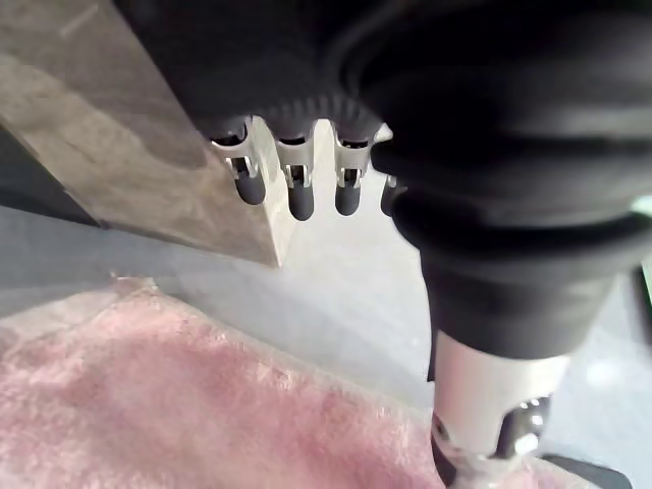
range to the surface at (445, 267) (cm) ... 6
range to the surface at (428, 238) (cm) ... 6
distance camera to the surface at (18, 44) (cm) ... 11
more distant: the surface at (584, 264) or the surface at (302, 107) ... surface at (302, 107)
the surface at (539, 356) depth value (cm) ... 6
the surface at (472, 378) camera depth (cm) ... 7
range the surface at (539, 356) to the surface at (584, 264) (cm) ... 2
